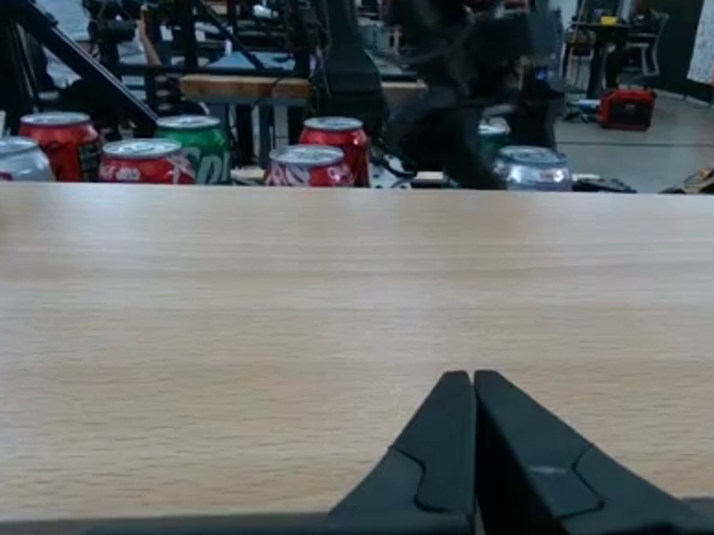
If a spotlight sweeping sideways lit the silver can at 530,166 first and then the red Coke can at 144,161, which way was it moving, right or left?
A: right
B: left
B
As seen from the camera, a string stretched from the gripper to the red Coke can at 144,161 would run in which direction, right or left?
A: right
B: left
B
